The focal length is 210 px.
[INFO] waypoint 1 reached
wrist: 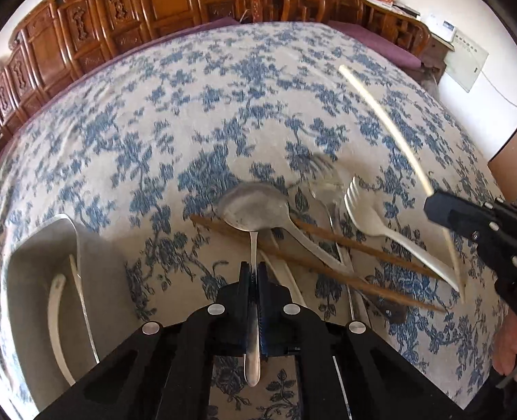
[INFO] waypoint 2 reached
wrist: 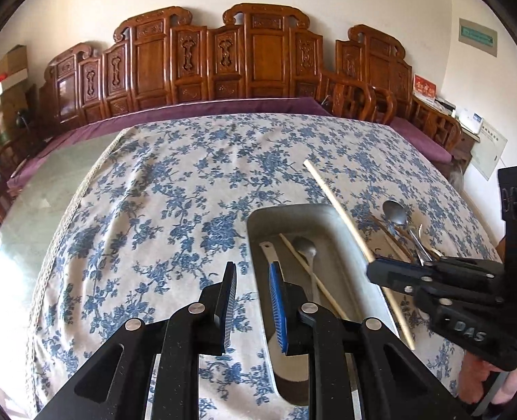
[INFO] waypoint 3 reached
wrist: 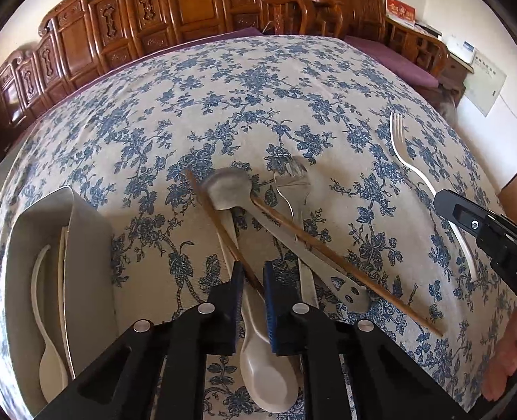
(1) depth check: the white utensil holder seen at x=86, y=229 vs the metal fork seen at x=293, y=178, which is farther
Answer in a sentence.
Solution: Of the white utensil holder seen at x=86, y=229 and the metal fork seen at x=293, y=178, the one farther from the camera is the metal fork.
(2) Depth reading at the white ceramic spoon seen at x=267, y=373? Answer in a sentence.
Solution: In camera coordinates, the white ceramic spoon seen at x=267, y=373 has a depth of 8.3 centimeters.
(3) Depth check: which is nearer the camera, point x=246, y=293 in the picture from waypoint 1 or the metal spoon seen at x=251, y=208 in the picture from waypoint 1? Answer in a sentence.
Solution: Between point x=246, y=293 in the picture from waypoint 1 and the metal spoon seen at x=251, y=208 in the picture from waypoint 1, the one closer to the camera is point x=246, y=293 in the picture from waypoint 1.
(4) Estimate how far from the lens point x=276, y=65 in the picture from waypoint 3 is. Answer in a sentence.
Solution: Point x=276, y=65 in the picture from waypoint 3 lies at roughly 29.9 centimeters from the camera.
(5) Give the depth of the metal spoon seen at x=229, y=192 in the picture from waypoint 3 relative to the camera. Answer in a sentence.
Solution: From the look of it, the metal spoon seen at x=229, y=192 in the picture from waypoint 3 is 16.8 centimeters from the camera.
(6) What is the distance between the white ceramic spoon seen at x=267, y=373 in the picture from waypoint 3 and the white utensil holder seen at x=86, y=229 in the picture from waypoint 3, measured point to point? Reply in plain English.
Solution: Straight-line distance, the white ceramic spoon seen at x=267, y=373 in the picture from waypoint 3 to the white utensil holder seen at x=86, y=229 in the picture from waypoint 3: 15.2 centimeters.
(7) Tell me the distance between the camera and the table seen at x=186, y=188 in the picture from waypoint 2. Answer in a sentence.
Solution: In camera coordinates, the table seen at x=186, y=188 in the picture from waypoint 2 has a depth of 34.7 centimeters.
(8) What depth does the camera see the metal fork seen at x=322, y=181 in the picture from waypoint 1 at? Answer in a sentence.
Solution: Relative to the camera, the metal fork seen at x=322, y=181 in the picture from waypoint 1 sits at a depth of 16.2 centimeters.
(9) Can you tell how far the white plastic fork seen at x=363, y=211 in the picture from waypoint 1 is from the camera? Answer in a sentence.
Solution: Along the camera's viewing axis, the white plastic fork seen at x=363, y=211 in the picture from waypoint 1 is 14.6 centimeters out.
